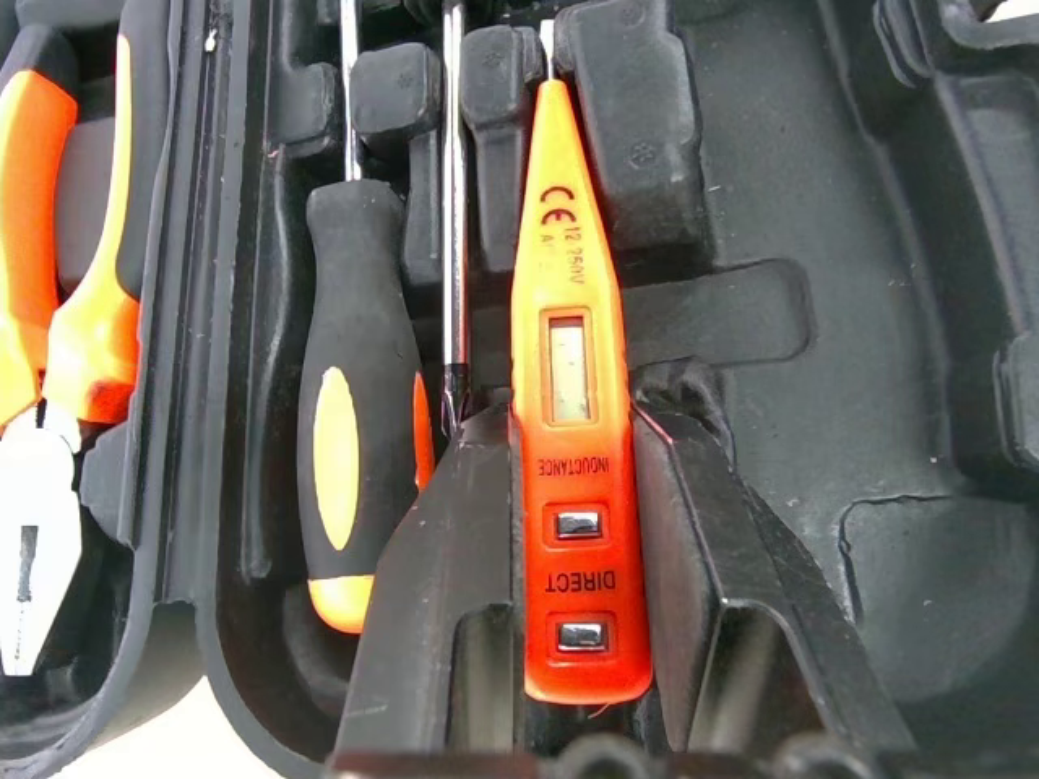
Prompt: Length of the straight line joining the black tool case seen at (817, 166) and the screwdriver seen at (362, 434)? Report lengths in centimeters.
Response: 9.6 centimeters

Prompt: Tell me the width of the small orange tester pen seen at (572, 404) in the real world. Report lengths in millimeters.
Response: 16 millimeters

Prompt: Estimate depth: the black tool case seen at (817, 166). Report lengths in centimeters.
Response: 11.7 centimeters

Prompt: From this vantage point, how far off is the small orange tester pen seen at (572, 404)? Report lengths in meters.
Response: 0.092 meters

